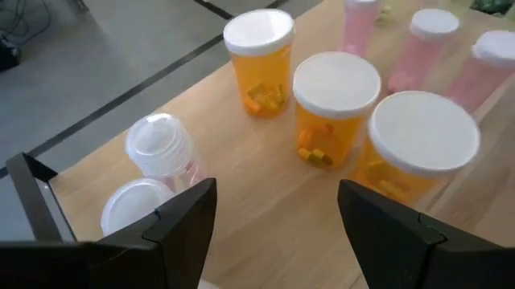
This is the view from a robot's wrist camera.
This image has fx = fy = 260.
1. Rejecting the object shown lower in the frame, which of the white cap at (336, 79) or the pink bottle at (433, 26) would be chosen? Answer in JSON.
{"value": "the pink bottle"}
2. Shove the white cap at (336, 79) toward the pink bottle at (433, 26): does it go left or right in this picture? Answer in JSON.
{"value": "right"}
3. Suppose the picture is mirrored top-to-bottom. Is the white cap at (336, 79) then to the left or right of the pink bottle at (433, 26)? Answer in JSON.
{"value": "left"}
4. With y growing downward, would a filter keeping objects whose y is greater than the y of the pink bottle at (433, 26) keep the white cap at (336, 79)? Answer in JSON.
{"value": "yes"}
